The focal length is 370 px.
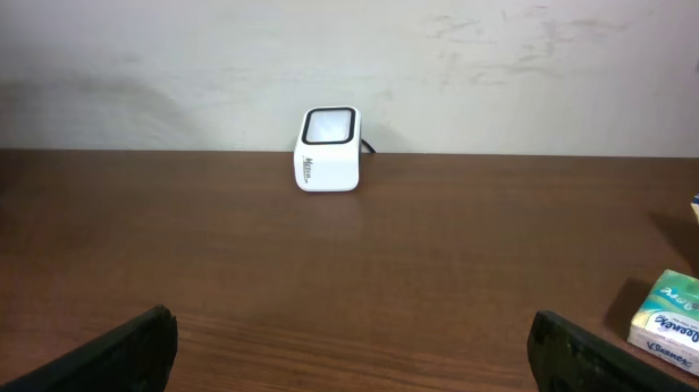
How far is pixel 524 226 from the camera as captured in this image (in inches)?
16.47

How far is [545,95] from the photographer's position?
0.549m

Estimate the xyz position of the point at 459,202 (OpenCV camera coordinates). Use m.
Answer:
(0.141, 0.008, 0.473)

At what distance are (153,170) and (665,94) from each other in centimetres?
80.6

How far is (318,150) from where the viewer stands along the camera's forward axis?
505mm

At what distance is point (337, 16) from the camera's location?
1.825ft

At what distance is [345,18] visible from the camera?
556 millimetres

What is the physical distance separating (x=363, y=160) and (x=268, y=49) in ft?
0.787

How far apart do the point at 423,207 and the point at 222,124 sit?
1.372ft

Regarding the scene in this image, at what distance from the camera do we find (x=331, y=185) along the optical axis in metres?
0.516

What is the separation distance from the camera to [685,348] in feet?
0.824

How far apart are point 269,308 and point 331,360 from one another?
0.082 m

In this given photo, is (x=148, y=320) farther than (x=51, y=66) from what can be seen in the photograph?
No

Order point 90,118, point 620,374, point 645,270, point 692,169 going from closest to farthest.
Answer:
point 620,374 → point 645,270 → point 692,169 → point 90,118

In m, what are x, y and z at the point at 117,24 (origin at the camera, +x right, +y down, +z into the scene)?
(-0.401, -0.297, 0.630)

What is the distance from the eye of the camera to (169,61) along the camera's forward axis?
64.4 centimetres

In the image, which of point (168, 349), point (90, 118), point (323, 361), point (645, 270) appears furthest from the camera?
point (90, 118)

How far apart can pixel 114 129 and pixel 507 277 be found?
0.761 metres

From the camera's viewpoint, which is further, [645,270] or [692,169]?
[692,169]

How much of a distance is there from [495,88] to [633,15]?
0.620ft

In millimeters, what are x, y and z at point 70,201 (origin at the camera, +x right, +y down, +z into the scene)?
(-421, 8, 553)

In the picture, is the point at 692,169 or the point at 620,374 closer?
the point at 620,374

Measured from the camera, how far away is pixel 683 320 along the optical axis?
0.865 ft
